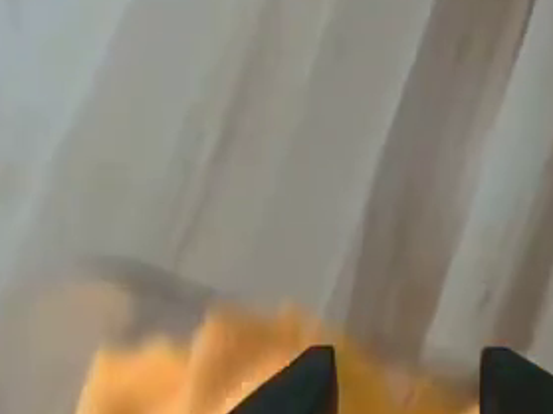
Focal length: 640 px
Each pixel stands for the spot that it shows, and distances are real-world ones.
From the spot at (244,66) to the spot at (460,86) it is 3.9 in.
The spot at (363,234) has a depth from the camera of 10.9 in.
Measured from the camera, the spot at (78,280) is 11.2 in away.
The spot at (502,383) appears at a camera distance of 3.3 in.
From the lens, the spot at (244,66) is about 11.9 in away.
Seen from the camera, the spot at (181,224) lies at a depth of 11.3 in.
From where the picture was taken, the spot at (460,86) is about 11.3 in away.
